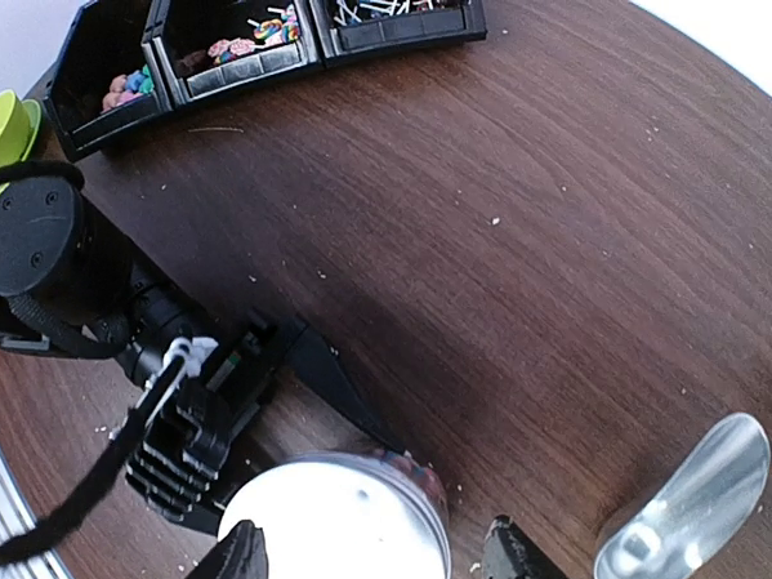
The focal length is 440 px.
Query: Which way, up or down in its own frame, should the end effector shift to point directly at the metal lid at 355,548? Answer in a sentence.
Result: You'd move down.
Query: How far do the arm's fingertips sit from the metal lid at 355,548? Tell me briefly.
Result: 44 millimeters.
